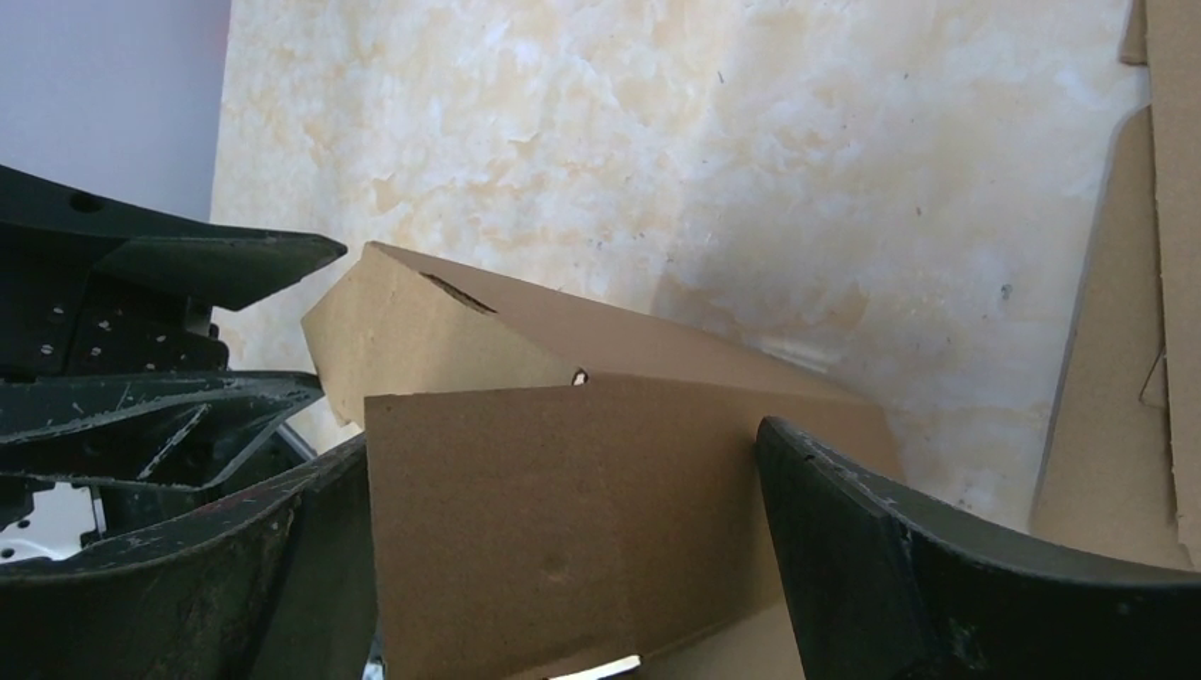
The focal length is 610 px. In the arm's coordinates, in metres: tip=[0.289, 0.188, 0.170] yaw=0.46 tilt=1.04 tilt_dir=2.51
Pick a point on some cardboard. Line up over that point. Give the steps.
Cardboard: pixel (561, 417)
Where the gripper would land: (806, 392)
Error right in the image ≈ 0.023 m (measured in the arm's xy plane; from this camera angle, the point appears left of the landing spot)
Error up in the image ≈ 0.008 m (measured in the arm's xy plane; from this camera angle, the point appears below the landing spot)
Image right, in the arm's axes = (cos(yaw), sin(yaw)) = (cos(0.46), sin(0.46)) = (0.896, 0.444)
Image up, in the arm's axes = (-sin(yaw), cos(yaw)) = (-0.444, 0.896)
Move = error right * image right + error up * image up = 0.023 * (0.896, 0.444) + 0.008 * (-0.444, 0.896) = (0.017, 0.017) m
Target = tip + move = (0.289, 0.188) + (0.017, 0.017) = (0.306, 0.205) m
Length of the move = sqrt(0.017^2 + 0.017^2) = 0.024 m
Lined up before the move (within 0.02 m)? 0.024 >= 0.02, so no
